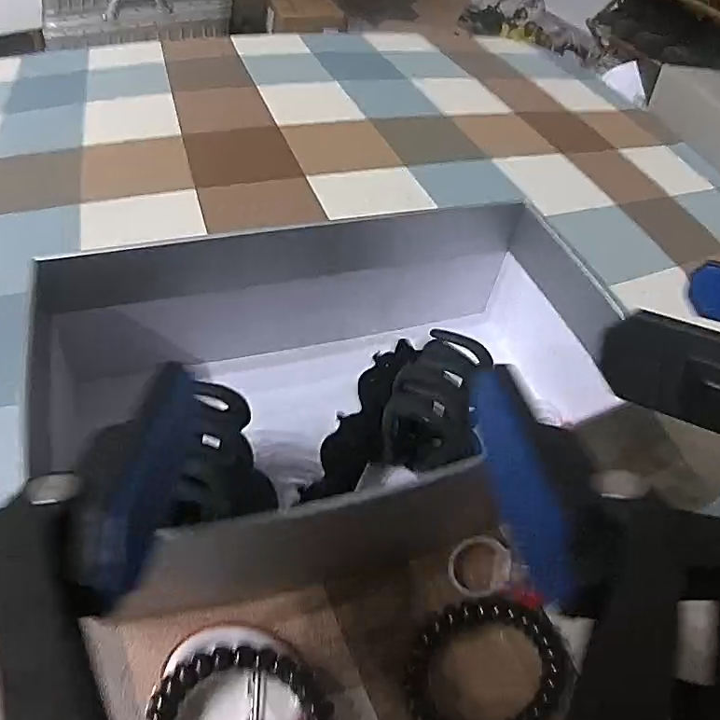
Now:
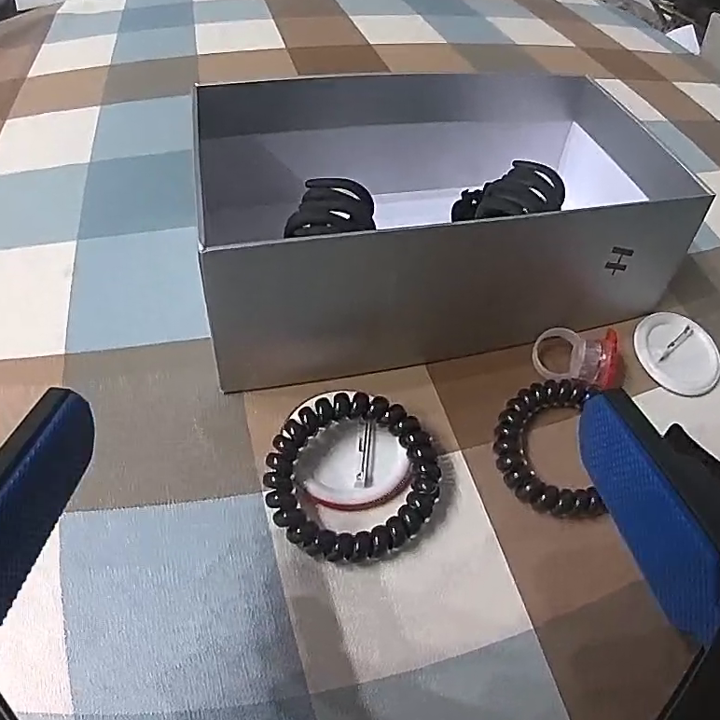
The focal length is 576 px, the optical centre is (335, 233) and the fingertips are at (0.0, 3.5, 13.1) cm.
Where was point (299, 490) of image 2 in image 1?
out of view
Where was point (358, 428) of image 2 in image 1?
[244, 674]
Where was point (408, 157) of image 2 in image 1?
[303, 309]
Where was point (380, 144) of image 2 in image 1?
[269, 302]
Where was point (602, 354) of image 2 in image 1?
[528, 570]
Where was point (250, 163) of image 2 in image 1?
[113, 334]
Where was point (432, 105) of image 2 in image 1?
[332, 257]
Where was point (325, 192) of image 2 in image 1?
[188, 407]
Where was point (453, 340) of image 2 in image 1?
[352, 564]
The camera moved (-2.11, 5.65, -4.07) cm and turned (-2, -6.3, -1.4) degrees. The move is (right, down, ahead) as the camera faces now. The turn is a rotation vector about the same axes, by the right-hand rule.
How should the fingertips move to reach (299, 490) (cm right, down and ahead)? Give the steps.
Match in image 1: out of view, so can't triangulate
Depth by eye ≈ 15.7 cm
Right of the camera ≈ -1.1 cm
Down from the camera ≈ 7.5 cm
From the fingertips = (right, down, depth) - fingertips = (-1.1, 7.5, 15.7) - (0.0, 3.5, 13.1) = (-1.1, 4.0, 2.6) cm
Between the fingers? no
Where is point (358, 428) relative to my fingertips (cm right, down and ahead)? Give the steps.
Match in image 1: (244, 674)
Lens distortion: too large to triangulate
Depth by eye ≈ 17.3 cm
Right of the camera ≈ 0.7 cm
Down from the camera ≈ 6.1 cm
From the fingertips = (right, down, depth) - fingertips = (0.7, 6.1, 17.3) - (0.0, 3.5, 13.1) = (0.7, 2.6, 4.2) cm
Between the fingers? no
